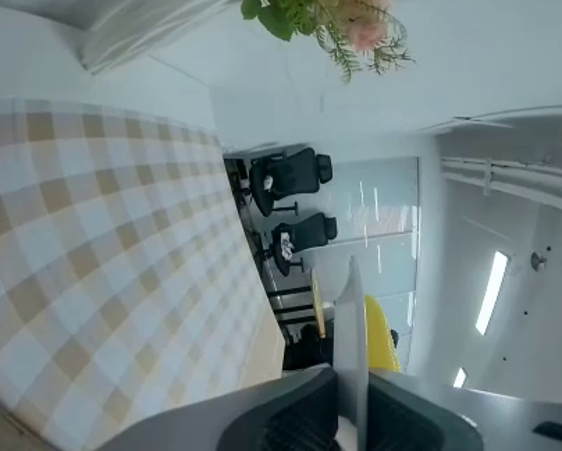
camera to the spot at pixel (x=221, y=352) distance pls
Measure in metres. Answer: 0.38 m.
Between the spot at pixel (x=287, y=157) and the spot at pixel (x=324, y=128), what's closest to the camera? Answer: The spot at pixel (x=324, y=128).
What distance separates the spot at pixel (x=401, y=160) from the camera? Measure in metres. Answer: 2.48 m.
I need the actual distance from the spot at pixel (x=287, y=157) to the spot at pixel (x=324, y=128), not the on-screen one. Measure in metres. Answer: 0.75 m.
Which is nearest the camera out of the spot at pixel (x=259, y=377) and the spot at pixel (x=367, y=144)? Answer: The spot at pixel (x=259, y=377).
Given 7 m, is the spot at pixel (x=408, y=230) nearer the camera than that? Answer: Yes.
